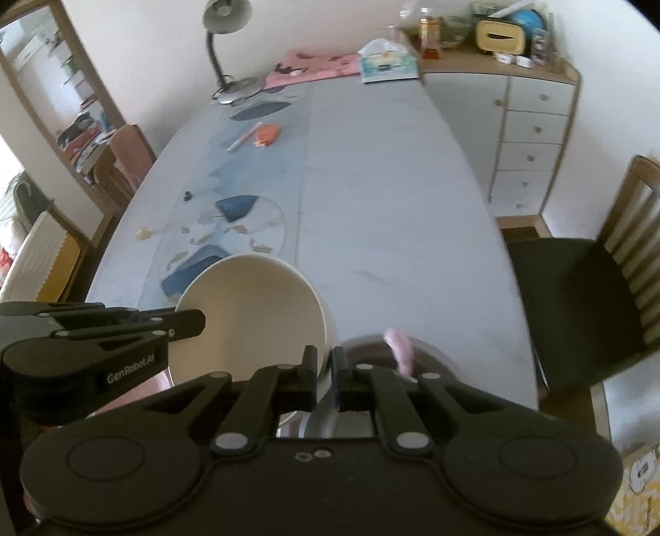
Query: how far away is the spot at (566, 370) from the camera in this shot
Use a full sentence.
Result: The estimated depth of the spot at (566, 370) from the camera is 52.0 centimeters.
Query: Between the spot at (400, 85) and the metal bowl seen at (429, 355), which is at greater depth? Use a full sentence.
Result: Between the spot at (400, 85) and the metal bowl seen at (429, 355), the more distant from the lens is the spot at (400, 85).
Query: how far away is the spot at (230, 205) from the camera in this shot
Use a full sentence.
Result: Relative to the camera, the spot at (230, 205) sits at a depth of 55.6 centimeters.
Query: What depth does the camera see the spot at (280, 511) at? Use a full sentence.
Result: The spot at (280, 511) appears at a camera distance of 3.8 centimeters.
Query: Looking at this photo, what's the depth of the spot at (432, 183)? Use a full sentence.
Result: The distance from the camera to the spot at (432, 183) is 47.7 centimeters.
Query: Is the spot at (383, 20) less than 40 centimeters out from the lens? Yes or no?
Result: No
